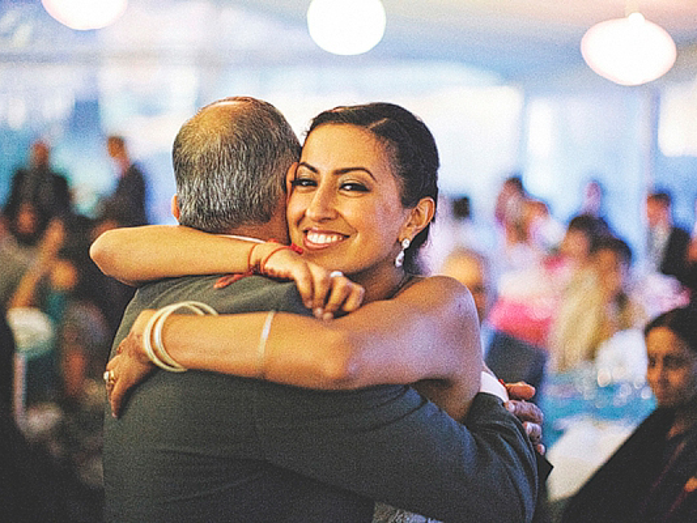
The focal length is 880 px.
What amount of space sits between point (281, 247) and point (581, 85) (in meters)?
7.73

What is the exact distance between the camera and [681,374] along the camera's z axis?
302 centimetres

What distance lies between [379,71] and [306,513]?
22.7 feet

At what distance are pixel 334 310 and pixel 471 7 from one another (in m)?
6.23

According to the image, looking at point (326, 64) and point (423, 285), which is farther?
point (326, 64)

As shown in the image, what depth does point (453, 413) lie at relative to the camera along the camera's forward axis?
1.54 metres

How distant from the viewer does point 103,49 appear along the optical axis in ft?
24.4

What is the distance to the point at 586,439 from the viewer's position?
3.93 metres

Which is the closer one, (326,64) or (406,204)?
(406,204)

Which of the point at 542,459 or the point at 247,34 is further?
the point at 247,34

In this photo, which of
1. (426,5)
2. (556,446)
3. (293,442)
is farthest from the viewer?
(426,5)

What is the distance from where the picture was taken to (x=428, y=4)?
7.17 m

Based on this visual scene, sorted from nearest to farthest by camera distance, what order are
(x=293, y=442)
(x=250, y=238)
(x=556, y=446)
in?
1. (x=293, y=442)
2. (x=250, y=238)
3. (x=556, y=446)

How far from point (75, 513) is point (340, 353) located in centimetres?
226

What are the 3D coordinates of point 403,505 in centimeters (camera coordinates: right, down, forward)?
(8, 36, 131)

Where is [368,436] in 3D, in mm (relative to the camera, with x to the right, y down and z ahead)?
(28, 246, 1241)

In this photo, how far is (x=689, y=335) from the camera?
3.11 metres

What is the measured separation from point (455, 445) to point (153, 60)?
6.74 metres

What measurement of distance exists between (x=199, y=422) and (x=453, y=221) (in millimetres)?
4983

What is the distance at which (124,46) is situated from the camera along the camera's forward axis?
7.43 m

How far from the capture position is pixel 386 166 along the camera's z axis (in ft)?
5.44

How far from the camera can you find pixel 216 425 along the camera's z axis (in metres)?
1.25

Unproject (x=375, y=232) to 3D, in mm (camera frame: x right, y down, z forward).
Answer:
(51, -55, 1653)
